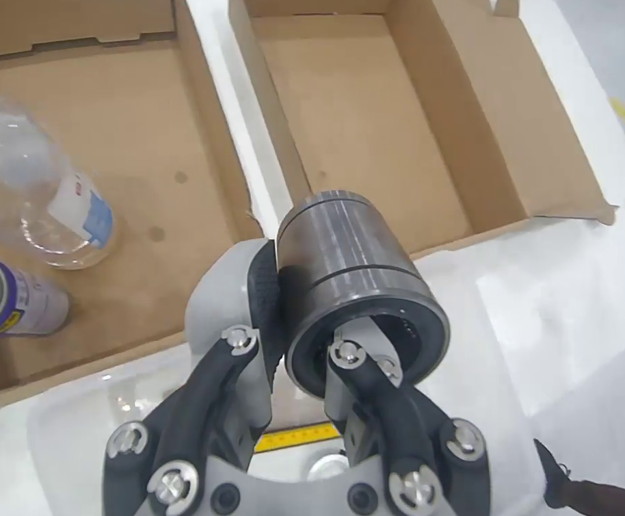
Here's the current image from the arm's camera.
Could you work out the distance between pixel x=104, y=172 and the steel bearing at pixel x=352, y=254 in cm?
~26 cm
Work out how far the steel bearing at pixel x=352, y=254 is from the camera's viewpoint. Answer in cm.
~11 cm
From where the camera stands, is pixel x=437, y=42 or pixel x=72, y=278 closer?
Pixel x=72, y=278
